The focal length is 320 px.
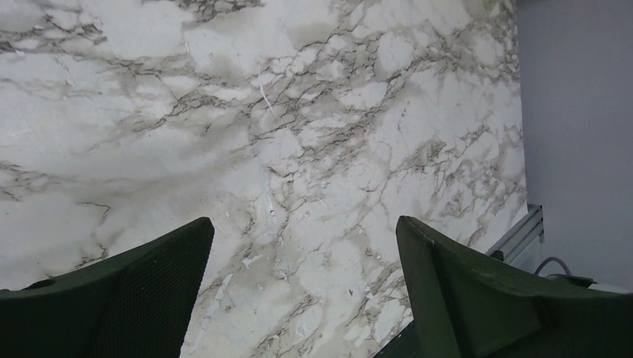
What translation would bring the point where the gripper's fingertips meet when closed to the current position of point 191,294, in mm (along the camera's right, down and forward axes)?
(-42, 25, -25)

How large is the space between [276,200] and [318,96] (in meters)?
0.105

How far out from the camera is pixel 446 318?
3.80 inches

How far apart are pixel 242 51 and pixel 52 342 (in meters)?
0.236

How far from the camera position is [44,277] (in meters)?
0.181

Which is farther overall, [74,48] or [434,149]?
[434,149]

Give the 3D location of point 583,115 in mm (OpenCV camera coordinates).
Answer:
(489, -126, 593)

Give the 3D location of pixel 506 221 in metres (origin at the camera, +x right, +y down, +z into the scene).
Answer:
(0.352, 0.073, 0.606)

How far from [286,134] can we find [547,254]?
0.724 meters

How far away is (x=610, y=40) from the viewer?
1.770ft

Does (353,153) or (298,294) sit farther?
(353,153)

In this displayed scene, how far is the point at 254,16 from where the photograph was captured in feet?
0.845

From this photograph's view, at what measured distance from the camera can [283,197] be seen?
28.3 centimetres

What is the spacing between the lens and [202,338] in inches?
9.51

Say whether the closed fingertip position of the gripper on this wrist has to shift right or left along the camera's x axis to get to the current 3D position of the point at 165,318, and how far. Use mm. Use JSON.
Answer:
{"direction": "left", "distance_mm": 42}

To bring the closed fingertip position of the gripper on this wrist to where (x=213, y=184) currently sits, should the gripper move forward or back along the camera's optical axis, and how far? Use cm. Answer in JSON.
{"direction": "forward", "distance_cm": 9.3}

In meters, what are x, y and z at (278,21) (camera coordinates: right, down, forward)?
(-0.034, -0.137, 0.272)

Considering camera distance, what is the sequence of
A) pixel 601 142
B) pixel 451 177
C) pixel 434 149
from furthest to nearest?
pixel 601 142
pixel 451 177
pixel 434 149

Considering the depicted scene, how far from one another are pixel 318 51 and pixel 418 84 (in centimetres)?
16.3

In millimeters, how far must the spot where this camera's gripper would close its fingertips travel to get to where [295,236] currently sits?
148

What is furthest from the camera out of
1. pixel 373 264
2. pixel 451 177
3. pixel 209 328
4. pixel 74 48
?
pixel 451 177

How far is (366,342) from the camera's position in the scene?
362 millimetres

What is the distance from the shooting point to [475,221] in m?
0.524

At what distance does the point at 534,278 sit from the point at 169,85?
0.228m

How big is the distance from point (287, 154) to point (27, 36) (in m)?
0.179

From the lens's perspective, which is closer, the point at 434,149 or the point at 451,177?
the point at 434,149

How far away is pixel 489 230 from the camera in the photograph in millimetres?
559
